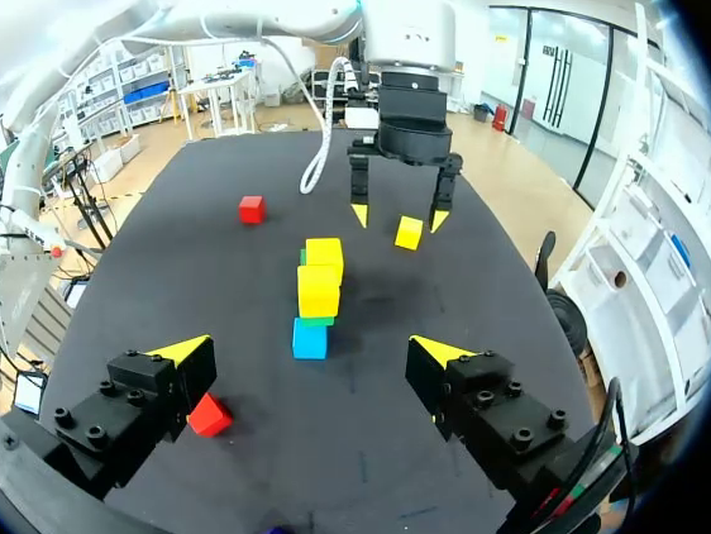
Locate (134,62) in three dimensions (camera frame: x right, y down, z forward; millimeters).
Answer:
(-3169, -3019, 2006)

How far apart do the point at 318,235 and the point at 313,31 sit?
0.863ft

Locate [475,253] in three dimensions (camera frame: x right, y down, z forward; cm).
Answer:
(17.7, -1.7, 36.8)

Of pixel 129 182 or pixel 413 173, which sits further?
pixel 129 182

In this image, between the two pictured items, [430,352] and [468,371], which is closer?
[468,371]

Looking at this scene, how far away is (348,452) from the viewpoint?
189 mm

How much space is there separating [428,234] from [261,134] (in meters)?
0.511

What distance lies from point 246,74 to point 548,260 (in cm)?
251.5

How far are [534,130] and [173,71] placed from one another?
18.440ft

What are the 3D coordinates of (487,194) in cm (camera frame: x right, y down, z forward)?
(113.4, -58.3, 200.9)

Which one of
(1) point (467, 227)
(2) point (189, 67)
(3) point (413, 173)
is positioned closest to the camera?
(1) point (467, 227)

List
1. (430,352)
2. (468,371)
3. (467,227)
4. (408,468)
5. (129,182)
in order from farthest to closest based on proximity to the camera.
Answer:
1. (129,182)
2. (467,227)
3. (408,468)
4. (430,352)
5. (468,371)

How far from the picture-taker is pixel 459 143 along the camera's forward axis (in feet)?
8.981

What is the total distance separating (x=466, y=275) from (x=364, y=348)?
0.173 m

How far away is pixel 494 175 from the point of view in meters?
2.282

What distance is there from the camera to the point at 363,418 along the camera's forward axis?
0.212 metres

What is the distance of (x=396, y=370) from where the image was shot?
0.247 m

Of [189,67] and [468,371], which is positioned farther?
[189,67]

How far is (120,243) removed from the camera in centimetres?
31.0

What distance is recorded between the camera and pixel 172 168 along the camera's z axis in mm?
472

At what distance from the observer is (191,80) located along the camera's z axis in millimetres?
2692

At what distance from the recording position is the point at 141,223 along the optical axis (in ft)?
1.139

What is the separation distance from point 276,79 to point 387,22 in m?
3.954
